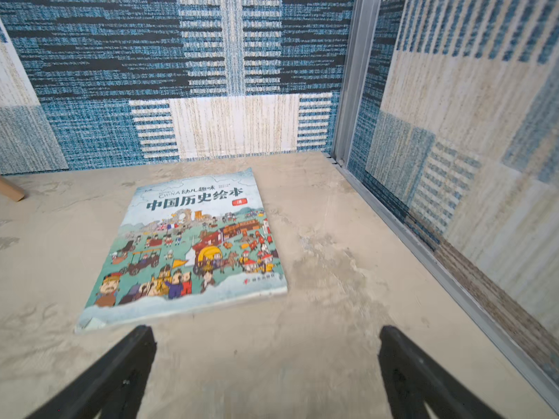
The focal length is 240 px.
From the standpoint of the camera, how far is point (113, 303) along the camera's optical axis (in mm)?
217

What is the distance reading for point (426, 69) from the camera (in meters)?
0.317

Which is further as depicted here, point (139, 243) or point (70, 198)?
point (70, 198)

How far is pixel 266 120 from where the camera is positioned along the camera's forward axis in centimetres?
50.0

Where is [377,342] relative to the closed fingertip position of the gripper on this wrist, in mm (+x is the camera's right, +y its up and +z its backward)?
(88, -57, -113)

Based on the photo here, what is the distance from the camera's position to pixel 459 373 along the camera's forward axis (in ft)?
0.637

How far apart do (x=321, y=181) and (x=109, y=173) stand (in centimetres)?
38.4

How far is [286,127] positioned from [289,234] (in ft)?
0.934

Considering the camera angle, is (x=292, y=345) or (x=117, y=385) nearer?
(x=117, y=385)

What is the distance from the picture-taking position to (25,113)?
386mm

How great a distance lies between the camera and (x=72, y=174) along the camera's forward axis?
16.11 inches

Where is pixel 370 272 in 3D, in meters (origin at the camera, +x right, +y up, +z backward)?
(0.100, -0.065, -0.268)

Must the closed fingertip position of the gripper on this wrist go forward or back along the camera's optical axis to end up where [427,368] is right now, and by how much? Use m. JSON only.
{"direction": "back", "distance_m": 0.021}

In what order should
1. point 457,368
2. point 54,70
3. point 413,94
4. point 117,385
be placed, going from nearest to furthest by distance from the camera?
point 117,385 < point 457,368 < point 413,94 < point 54,70

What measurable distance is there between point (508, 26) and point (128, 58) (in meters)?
0.510

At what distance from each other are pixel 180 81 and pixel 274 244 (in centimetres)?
35.0

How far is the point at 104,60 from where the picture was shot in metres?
0.383

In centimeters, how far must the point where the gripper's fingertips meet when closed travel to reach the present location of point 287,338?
12.4

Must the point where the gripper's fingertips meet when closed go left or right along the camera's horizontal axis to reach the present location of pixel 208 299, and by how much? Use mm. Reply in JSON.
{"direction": "left", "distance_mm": 63}

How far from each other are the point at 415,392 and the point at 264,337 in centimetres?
14.8

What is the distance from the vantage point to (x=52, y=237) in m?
0.286

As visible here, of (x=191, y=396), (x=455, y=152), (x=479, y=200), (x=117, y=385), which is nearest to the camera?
(x=117, y=385)

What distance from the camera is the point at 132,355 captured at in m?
0.080

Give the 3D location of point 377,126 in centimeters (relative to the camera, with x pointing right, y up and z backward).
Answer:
(16.9, 13.4, -41.9)

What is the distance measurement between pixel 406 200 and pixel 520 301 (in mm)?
167

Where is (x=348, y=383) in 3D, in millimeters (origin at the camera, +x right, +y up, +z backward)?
(51, -123, -183)

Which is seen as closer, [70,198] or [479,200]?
[479,200]
